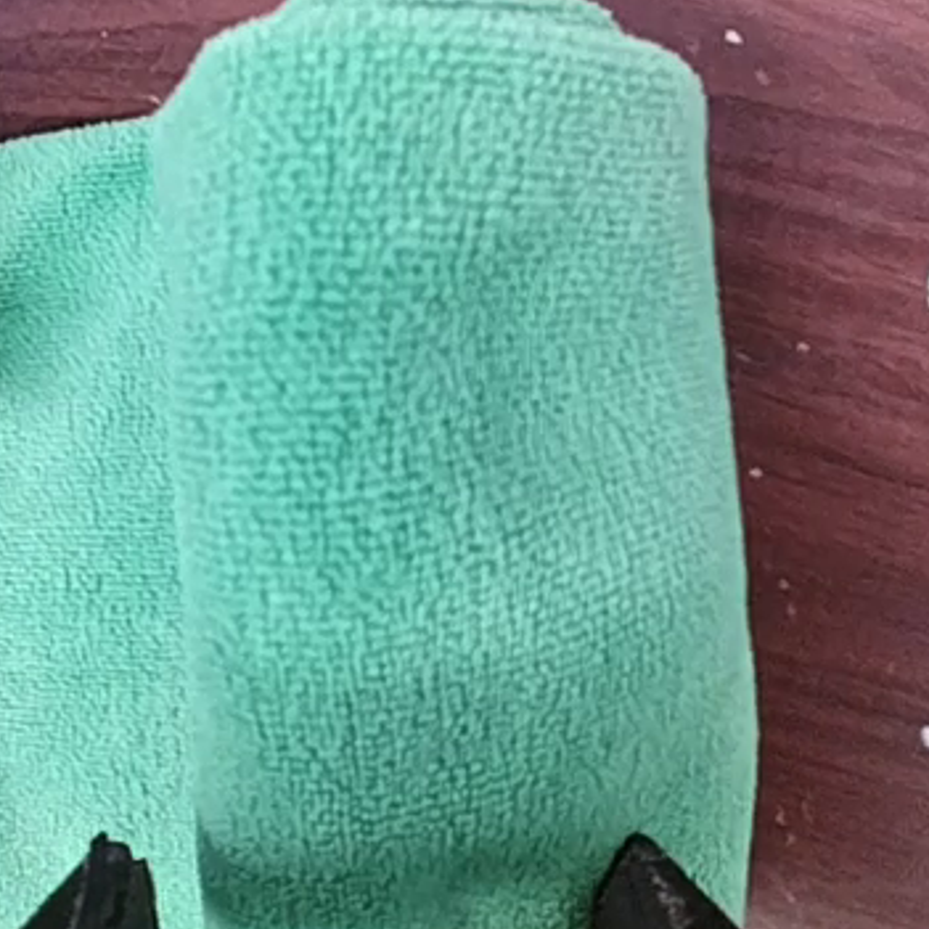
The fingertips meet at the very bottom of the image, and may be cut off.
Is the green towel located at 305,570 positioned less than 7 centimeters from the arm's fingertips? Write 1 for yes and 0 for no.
1
